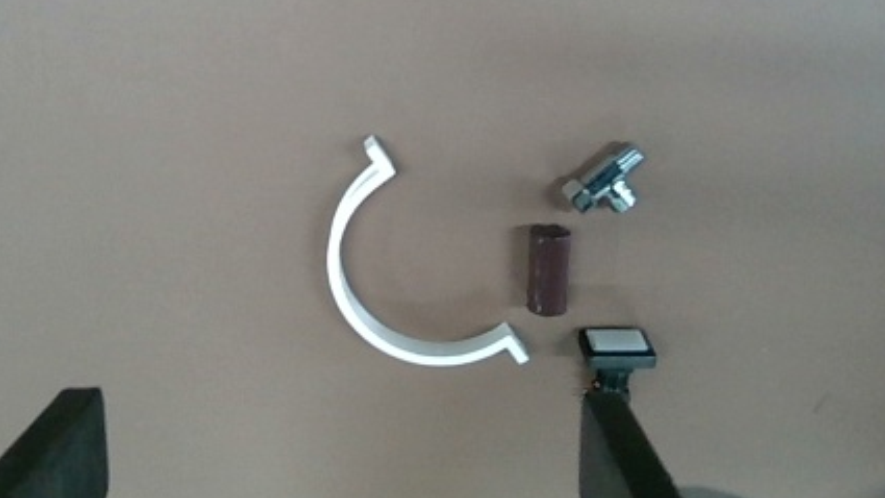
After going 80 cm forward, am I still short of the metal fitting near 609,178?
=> No.
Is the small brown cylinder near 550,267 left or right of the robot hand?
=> Right.
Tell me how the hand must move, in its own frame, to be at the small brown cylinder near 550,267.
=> Right: 12.0 cm, down: 6.9 cm, forward: 40.2 cm.
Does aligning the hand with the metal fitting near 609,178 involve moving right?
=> Yes.
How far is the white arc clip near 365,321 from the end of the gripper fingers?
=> ~43.0 cm.
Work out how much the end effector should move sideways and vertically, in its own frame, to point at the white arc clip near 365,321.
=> Left: 1.1 cm, down: 11.3 cm.
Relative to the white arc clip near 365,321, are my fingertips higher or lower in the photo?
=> Lower.
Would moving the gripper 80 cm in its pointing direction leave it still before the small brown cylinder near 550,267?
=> No.
